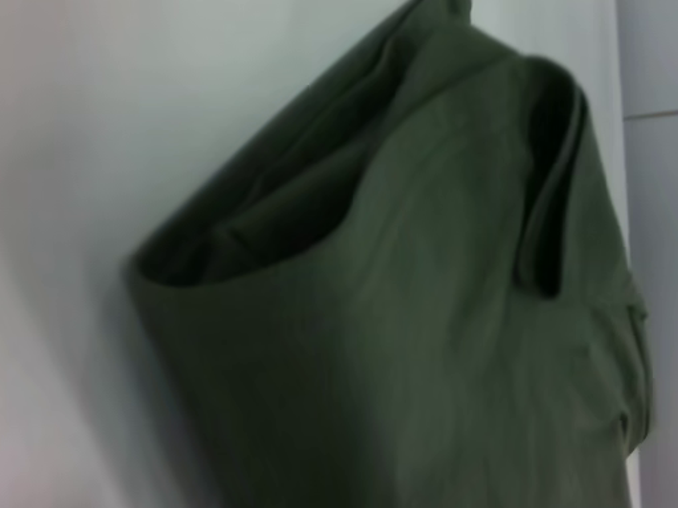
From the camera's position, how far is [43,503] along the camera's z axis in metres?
0.15

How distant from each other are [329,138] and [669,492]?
2.055 feet

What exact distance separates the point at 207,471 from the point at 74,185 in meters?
0.08

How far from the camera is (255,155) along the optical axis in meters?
0.21

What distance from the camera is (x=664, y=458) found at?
0.73m

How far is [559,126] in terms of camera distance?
269 millimetres

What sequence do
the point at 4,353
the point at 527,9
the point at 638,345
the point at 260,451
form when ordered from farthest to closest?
the point at 527,9 > the point at 638,345 > the point at 260,451 > the point at 4,353

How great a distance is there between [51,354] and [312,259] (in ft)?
0.17

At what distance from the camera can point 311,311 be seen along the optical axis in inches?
6.27

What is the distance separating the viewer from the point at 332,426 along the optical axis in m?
0.17

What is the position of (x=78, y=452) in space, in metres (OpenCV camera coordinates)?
(-0.050, 0.038, 0.155)

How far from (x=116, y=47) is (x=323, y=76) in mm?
88

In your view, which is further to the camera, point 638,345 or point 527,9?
point 527,9

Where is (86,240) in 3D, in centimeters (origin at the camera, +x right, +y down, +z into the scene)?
(-5.0, -0.3, 15.8)

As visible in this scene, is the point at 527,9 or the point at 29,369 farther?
the point at 527,9

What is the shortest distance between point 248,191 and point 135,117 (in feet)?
0.12

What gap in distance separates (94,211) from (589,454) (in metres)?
0.23

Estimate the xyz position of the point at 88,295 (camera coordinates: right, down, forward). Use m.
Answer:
(-0.050, 0.008, 0.159)

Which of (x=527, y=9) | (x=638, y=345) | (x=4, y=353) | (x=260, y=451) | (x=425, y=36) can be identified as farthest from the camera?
(x=527, y=9)

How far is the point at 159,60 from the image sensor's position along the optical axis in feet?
0.59

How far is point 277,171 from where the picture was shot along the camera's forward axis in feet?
0.70

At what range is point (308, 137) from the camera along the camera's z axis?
22.8 cm

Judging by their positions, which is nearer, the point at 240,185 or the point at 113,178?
the point at 113,178
